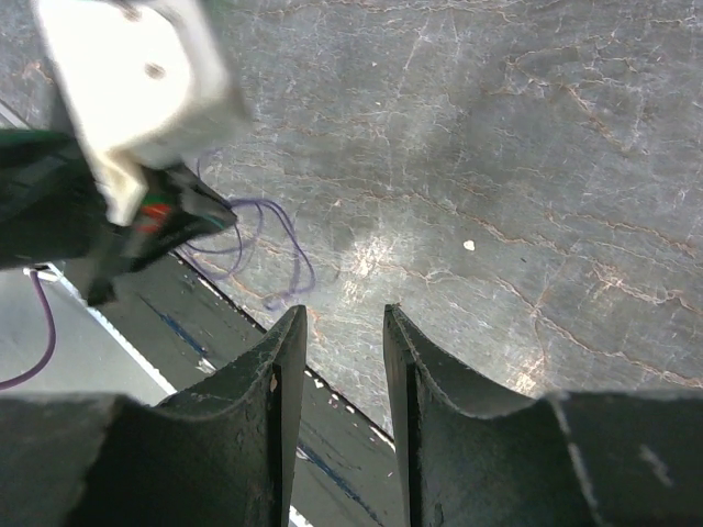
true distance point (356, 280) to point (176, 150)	17cm
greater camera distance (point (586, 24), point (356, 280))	Point (356, 280)
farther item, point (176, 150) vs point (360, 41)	Point (360, 41)
